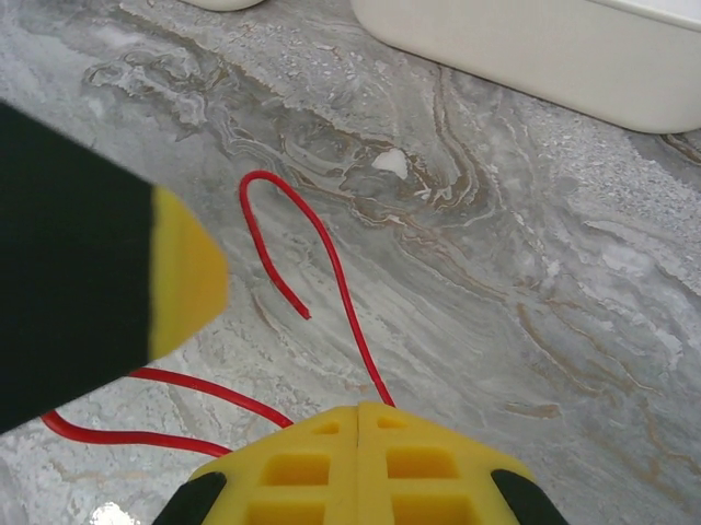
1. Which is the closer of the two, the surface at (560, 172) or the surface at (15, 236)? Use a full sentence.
For the surface at (560, 172) versus the surface at (15, 236), closer to the camera is the surface at (15, 236).
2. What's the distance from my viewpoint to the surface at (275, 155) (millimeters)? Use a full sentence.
The z-distance from the camera to the surface at (275, 155) is 256 millimeters.
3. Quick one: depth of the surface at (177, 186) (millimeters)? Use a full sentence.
Looking through the camera, the surface at (177, 186) is about 252 millimeters away.
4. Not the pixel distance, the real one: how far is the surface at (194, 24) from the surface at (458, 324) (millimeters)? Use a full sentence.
The segment joining the surface at (194, 24) and the surface at (458, 324) has a length of 278 millimeters.
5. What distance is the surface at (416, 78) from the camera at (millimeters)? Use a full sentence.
The picture puts the surface at (416, 78) at a depth of 271 millimeters.
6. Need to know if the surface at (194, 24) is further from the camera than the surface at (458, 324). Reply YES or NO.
YES
